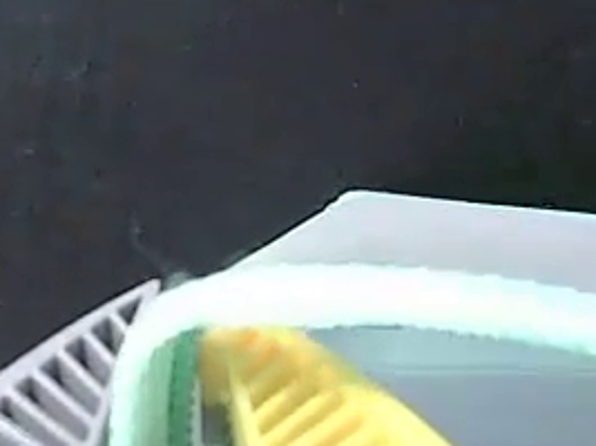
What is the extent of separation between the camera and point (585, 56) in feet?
0.79

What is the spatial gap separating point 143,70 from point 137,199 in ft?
0.10

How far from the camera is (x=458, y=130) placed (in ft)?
0.79

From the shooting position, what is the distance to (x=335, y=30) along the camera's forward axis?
0.788ft

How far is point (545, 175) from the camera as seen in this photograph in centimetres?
24.0

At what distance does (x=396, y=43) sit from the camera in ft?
0.79

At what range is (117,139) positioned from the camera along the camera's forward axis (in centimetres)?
24.0

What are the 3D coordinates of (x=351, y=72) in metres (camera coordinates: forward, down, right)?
(0.240, -0.036, 0.013)

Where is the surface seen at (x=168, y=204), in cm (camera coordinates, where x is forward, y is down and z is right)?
(24.0, -0.4, -3.1)

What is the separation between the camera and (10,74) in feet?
0.79

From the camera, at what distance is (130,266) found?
0.788ft

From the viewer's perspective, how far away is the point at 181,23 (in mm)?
240

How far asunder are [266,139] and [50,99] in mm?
53

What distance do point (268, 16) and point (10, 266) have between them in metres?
0.09

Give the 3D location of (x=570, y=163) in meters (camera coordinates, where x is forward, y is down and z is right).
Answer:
(0.241, -0.014, 0.063)
